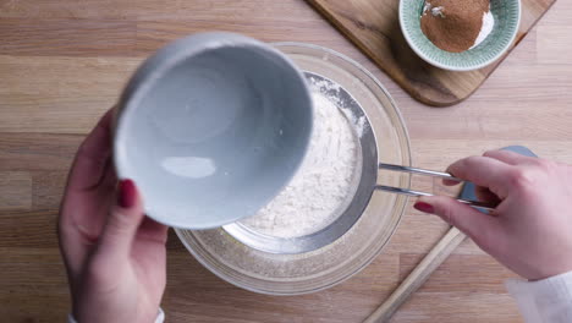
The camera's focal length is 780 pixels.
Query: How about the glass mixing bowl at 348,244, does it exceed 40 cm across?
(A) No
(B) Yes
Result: A
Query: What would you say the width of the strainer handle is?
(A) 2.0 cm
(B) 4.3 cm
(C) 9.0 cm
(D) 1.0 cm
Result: A
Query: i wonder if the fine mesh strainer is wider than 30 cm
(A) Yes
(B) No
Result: B
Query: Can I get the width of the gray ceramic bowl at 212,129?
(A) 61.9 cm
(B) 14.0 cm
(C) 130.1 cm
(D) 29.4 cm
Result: B
